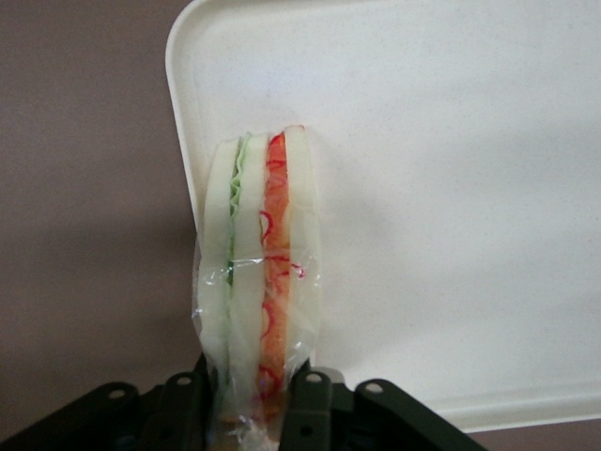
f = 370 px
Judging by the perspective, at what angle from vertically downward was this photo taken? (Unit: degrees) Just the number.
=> 12
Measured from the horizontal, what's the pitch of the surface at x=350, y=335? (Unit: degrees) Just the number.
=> 0
